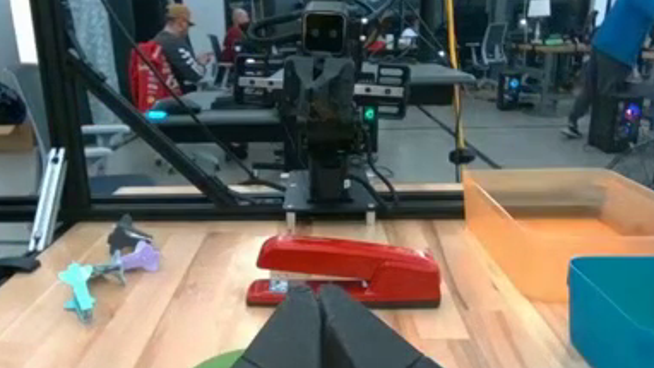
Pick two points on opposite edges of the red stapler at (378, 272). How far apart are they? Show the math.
Real size ≈ 14.6 cm
Endpoints: (281, 271), (439, 273)
Size in pixels = √((439 - 281)² + (273 - 271)²) = 158 px
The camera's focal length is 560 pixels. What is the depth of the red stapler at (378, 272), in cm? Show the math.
Depth = focal length × real size / size in pixels = 560 × 14.6 / 158 = 51.7 cm
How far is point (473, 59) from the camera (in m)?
5.375
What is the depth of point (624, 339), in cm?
37.0
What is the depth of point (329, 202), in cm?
75.5
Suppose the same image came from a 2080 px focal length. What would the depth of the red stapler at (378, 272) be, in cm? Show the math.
Depth = focal length × real size / size in pixels = 2080 × 14.6 / 158 = 192.2 cm
